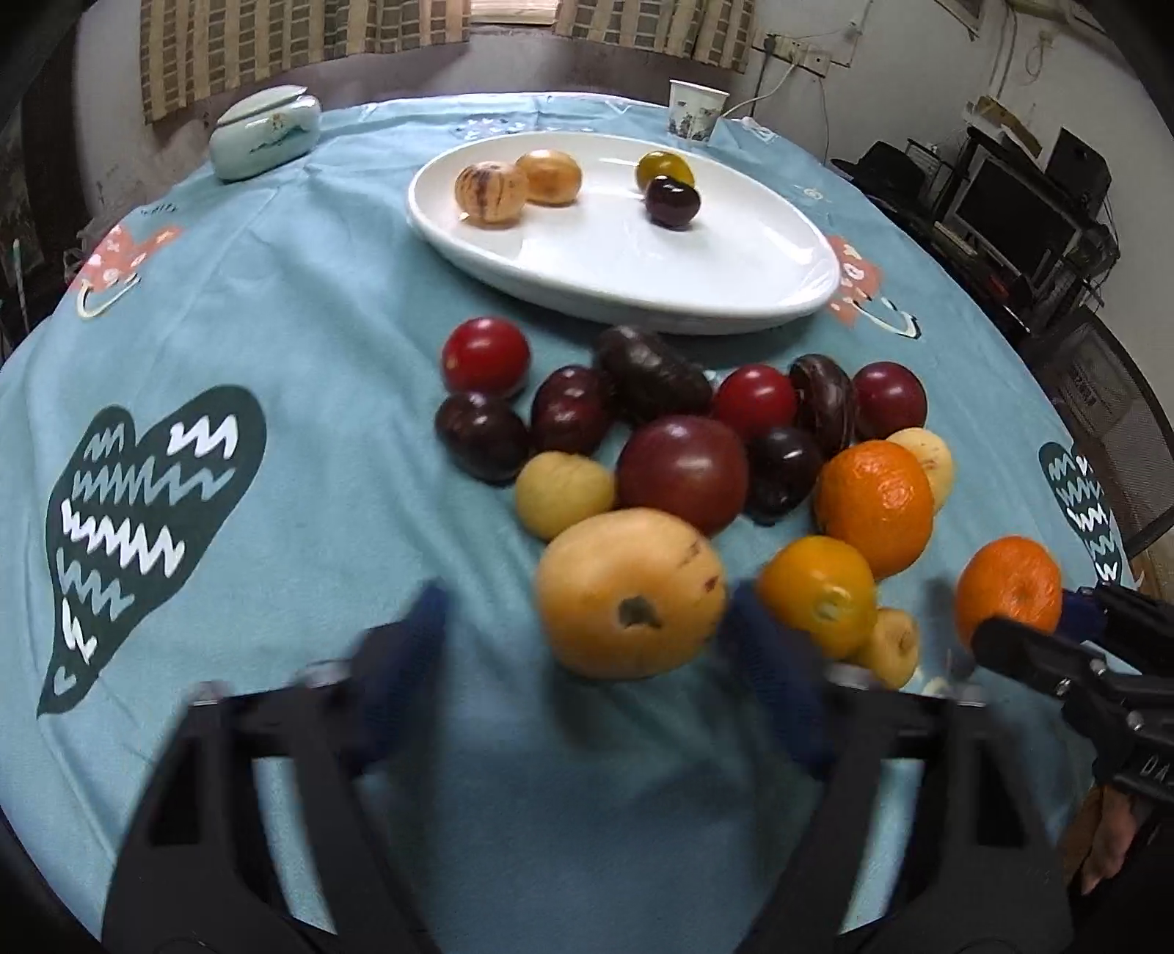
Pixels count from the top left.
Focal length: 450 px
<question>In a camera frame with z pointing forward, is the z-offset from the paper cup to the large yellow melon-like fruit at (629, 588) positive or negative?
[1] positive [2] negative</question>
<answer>2</answer>
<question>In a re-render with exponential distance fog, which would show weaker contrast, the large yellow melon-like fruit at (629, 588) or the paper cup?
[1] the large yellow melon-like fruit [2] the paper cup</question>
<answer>2</answer>
